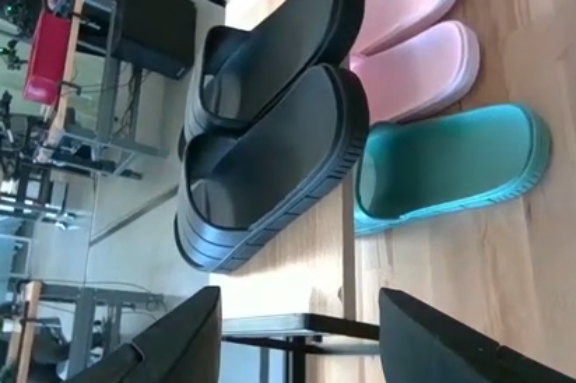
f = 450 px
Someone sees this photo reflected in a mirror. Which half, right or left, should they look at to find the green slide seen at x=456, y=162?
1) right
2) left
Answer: 2) left
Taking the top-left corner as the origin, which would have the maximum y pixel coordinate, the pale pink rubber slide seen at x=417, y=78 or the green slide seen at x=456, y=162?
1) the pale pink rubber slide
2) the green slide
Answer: 2) the green slide
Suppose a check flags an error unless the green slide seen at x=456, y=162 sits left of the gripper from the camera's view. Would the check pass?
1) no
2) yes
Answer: 1) no
